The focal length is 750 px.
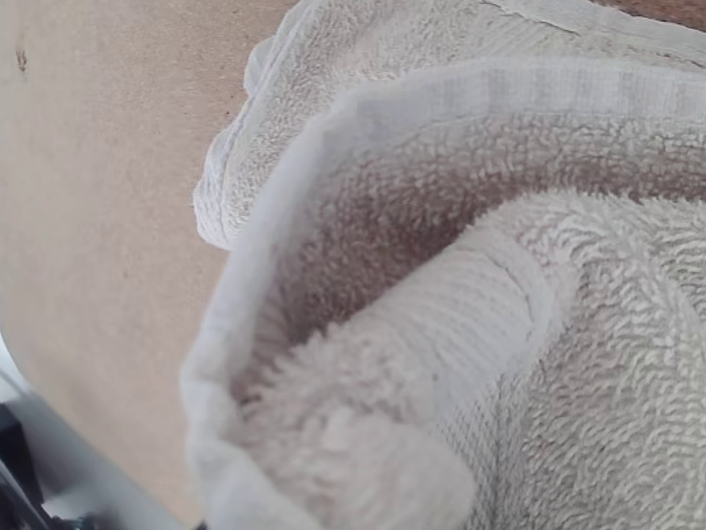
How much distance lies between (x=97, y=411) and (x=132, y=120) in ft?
0.698

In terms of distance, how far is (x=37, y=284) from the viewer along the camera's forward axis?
0.458 m

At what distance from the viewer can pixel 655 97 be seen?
14.5cm

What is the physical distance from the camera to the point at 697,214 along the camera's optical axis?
0.476 ft

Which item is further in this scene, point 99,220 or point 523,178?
point 99,220

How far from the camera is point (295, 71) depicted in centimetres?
21.8

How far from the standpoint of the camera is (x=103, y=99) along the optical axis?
0.329m

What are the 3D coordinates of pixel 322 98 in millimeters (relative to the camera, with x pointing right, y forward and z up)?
(-9, 212, 48)

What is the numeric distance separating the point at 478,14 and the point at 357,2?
4.0cm

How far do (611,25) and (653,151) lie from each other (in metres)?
0.033

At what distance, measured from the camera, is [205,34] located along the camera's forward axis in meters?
0.263

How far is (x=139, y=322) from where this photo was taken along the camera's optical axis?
14.27 inches

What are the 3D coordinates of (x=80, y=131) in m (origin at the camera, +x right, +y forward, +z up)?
(-0.138, 0.353, 0.069)

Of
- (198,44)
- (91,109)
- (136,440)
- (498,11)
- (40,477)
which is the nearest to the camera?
(498,11)

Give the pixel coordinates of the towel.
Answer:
(634, 321)

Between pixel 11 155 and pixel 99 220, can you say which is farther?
pixel 11 155

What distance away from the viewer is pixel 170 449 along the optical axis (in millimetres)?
382

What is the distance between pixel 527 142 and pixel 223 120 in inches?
5.57
